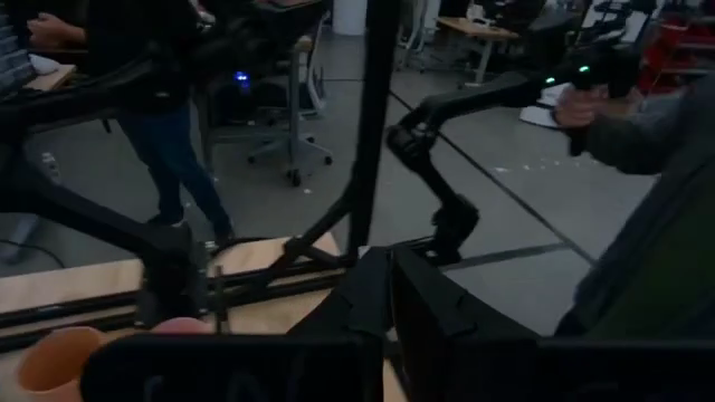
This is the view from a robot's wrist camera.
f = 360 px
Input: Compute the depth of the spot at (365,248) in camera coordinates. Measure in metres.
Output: around 0.75 m
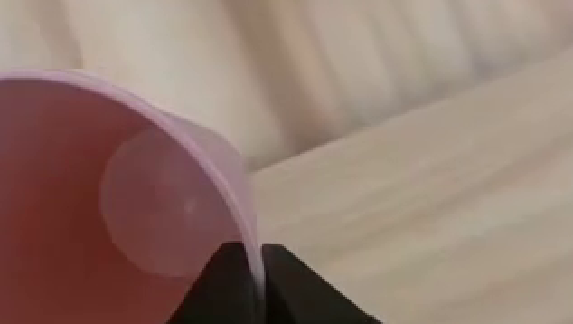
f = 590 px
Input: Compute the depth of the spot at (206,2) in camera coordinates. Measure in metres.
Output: around 0.42 m
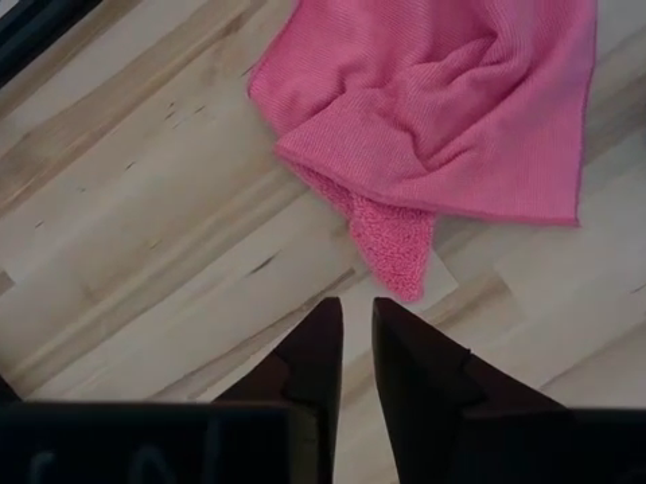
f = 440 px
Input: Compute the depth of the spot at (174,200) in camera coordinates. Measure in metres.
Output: around 0.29 m
